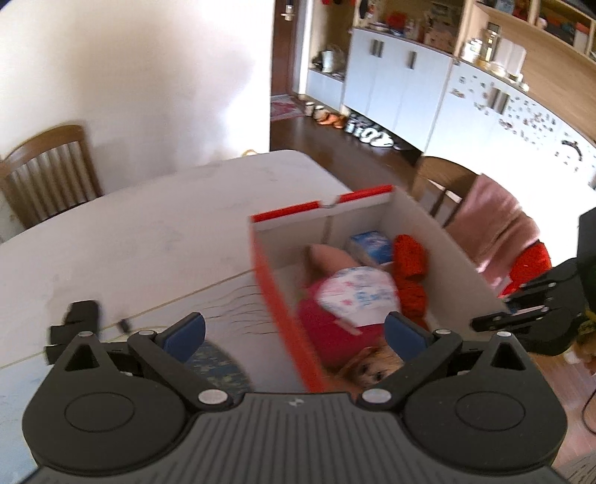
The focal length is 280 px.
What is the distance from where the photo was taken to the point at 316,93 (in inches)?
103.45

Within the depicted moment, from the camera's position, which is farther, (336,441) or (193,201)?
(193,201)

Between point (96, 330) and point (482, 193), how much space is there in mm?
794

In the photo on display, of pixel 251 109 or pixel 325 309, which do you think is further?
pixel 251 109

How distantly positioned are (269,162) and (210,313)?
0.35m

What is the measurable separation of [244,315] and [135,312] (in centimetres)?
14.9

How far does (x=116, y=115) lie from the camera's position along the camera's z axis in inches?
33.71

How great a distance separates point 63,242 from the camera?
380 millimetres

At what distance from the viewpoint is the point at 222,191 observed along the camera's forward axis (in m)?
0.49

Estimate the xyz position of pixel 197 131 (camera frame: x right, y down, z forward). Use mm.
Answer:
(-439, -527, 1129)

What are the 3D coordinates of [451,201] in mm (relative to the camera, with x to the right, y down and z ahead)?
(469, -139, 736)

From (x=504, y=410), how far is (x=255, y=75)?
1.33 m

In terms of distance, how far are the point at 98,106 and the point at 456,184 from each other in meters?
1.25

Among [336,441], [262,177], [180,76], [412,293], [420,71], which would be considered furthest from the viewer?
[420,71]

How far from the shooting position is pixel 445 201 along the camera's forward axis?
2.415ft

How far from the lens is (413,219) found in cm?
34.4

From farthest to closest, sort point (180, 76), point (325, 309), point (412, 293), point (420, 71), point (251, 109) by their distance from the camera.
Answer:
point (420, 71) → point (251, 109) → point (180, 76) → point (412, 293) → point (325, 309)

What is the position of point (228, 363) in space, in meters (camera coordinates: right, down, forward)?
(-0.075, 0.132, 0.293)

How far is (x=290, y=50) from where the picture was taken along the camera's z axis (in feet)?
8.14

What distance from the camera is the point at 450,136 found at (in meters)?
1.59

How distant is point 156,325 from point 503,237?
0.69 meters

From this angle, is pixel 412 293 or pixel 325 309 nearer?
pixel 325 309

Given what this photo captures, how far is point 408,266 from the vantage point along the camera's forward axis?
317 mm
